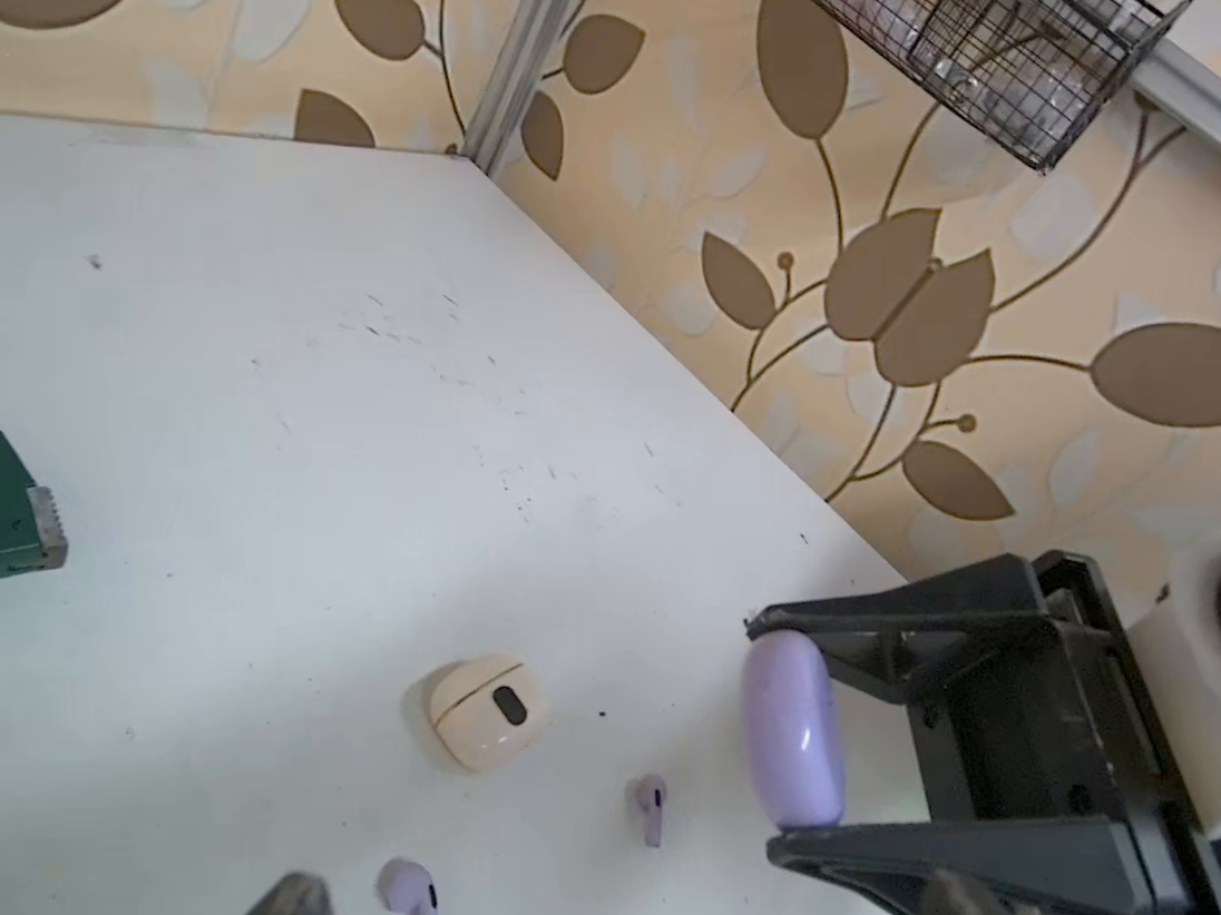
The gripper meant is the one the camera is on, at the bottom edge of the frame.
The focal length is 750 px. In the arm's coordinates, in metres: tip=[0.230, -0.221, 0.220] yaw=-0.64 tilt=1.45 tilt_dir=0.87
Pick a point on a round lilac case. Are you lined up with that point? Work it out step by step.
Round lilac case: pixel (791, 728)
Where the gripper would land if lowered vertically: below the picture
Error right in the picture ≈ 0.066 m
Error up in the picture ≈ 0.077 m
Picture right, in the arm's axes = (cos(yaw), sin(yaw)) = (cos(-0.64), sin(-0.64)) = (0.802, -0.597)
Picture up, in the arm's axes = (-sin(yaw), cos(yaw)) = (0.597, 0.802)
Move = error right × picture right + error up × picture up = 0.066 × (0.802, -0.597) + 0.077 × (0.597, 0.802) = (0.099, 0.022) m
Target = tip + move = (0.230, -0.221) + (0.099, 0.022) = (0.329, -0.199) m
Distance to move = √(0.099² + 0.022²) = 0.101 m
Lined up (within 0.02 m)? 0.101 ≥ 0.02, so no
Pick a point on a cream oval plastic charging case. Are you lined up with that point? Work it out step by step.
Cream oval plastic charging case: pixel (487, 709)
Where the gripper would land if lowered vertically: below the picture
Error right in the picture ≈ 0.027 m
Error up in the picture ≈ 0.170 m
Picture right, in the arm's axes = (cos(yaw), sin(yaw)) = (cos(-0.64), sin(-0.64)) = (0.802, -0.597)
Picture up, in the arm's axes = (-sin(yaw), cos(yaw)) = (0.597, 0.802)
Move = error right × picture right + error up × picture up = 0.027 × (0.802, -0.597) + 0.170 × (0.597, 0.802) = (0.123, 0.120) m
Target = tip + move = (0.230, -0.221) + (0.123, 0.120) = (0.353, -0.101) m
Distance to move = √(0.123² + 0.120²) = 0.172 m
Lined up (within 0.02 m)? 0.172 ≥ 0.02, so no
